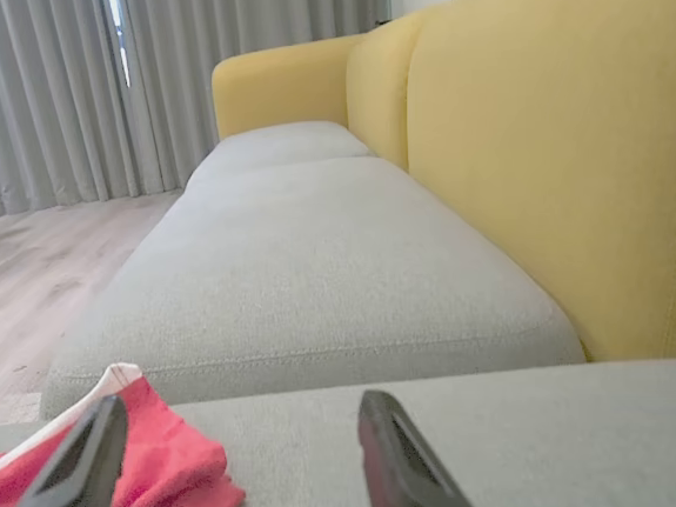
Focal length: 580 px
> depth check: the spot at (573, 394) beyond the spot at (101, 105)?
No
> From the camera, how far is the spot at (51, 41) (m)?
3.316
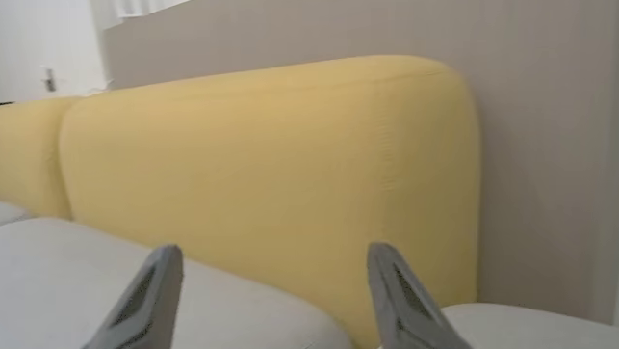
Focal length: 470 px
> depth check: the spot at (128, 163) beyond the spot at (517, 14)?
Yes
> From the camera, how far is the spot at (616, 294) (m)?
0.971
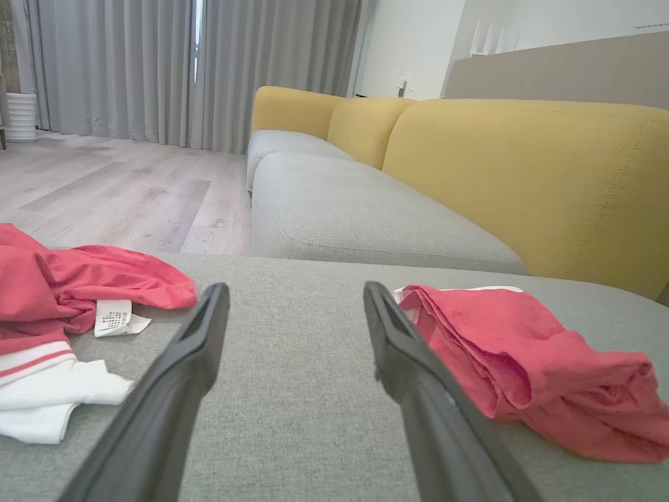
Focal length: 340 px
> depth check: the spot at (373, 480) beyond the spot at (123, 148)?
No
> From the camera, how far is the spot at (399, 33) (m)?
2.401
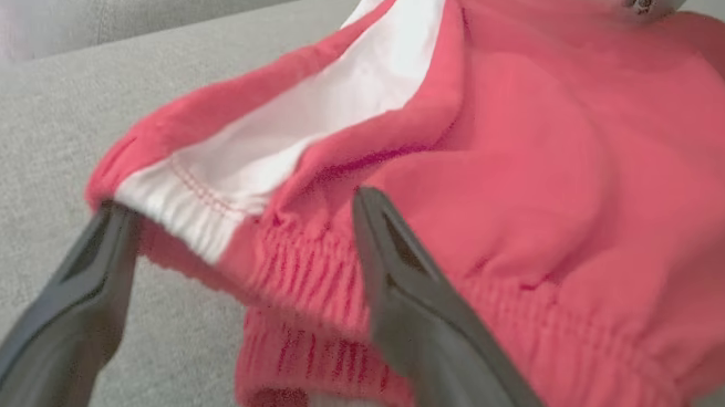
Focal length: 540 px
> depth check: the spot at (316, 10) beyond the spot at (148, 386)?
Yes
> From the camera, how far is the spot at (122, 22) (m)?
0.412
